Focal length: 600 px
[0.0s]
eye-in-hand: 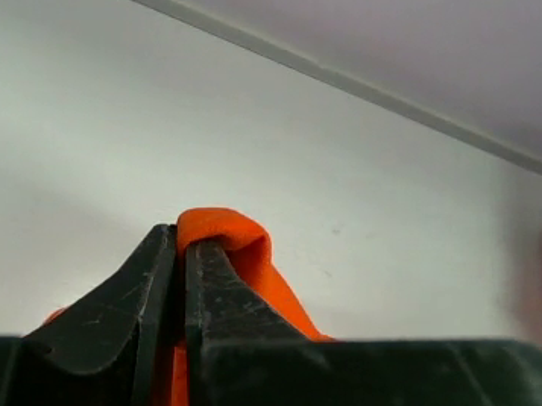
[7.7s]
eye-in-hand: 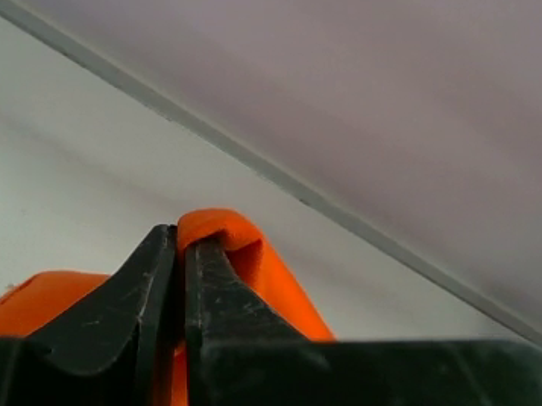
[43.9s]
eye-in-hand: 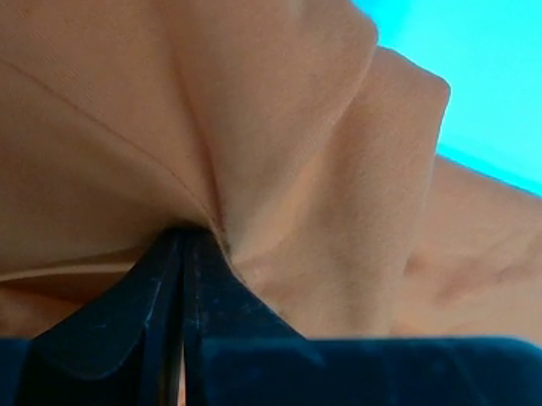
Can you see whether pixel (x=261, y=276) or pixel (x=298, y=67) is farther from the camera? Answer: pixel (x=261, y=276)
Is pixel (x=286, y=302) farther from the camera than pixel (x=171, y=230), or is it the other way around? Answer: pixel (x=286, y=302)
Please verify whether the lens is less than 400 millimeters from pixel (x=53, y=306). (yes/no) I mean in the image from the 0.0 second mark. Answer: no
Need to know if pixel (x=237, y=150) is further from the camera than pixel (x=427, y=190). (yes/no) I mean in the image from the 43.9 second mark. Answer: no
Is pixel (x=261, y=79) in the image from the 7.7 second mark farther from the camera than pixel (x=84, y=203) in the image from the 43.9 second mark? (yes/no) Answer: yes
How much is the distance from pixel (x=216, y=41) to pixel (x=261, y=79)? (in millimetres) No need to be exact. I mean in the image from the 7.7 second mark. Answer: 71
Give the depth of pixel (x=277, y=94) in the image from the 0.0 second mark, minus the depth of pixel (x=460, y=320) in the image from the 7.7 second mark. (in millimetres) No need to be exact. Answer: -207
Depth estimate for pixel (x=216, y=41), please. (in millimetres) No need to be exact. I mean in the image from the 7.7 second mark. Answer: 665
